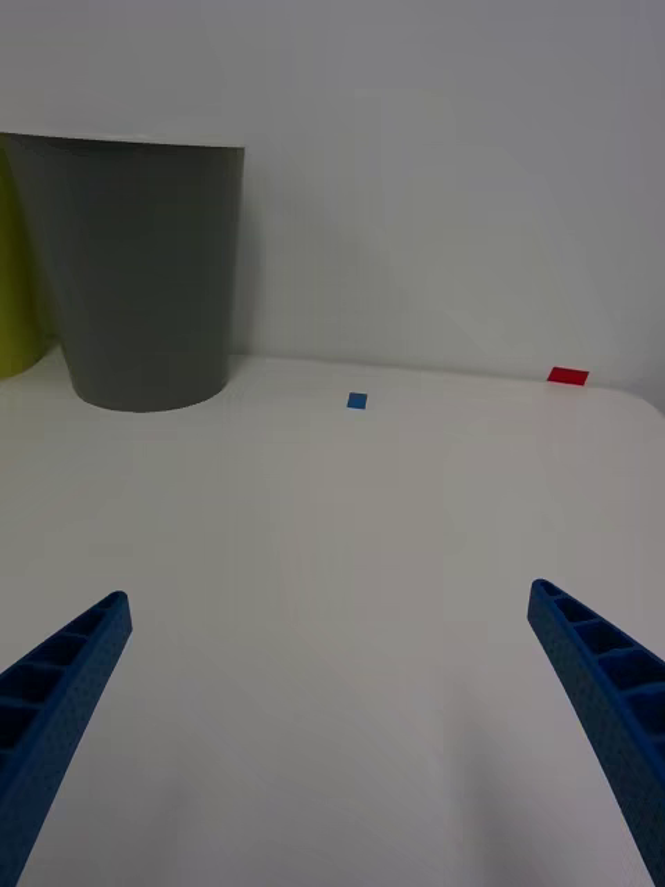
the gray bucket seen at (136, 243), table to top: 22.2 centimetres
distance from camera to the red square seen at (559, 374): 65.0 centimetres
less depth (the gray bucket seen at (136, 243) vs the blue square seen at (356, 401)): The gray bucket
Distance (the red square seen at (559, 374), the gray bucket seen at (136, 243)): 48.8 centimetres
